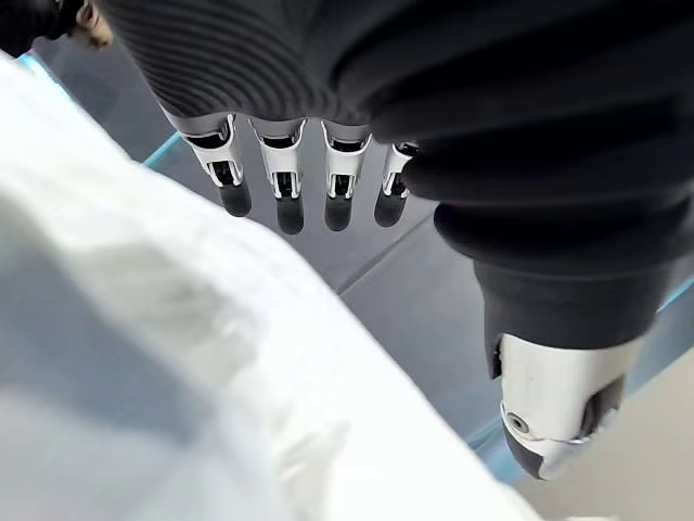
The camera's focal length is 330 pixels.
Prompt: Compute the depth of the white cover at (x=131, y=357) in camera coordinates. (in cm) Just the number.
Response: 9.8

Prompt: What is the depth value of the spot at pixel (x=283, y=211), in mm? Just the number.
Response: 190

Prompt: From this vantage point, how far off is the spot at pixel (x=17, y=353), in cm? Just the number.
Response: 8.3

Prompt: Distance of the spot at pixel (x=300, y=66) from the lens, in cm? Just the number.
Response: 6.6

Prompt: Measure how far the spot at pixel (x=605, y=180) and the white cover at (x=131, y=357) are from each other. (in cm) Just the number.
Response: 12.1

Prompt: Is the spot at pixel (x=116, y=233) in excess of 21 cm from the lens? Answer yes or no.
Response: No.

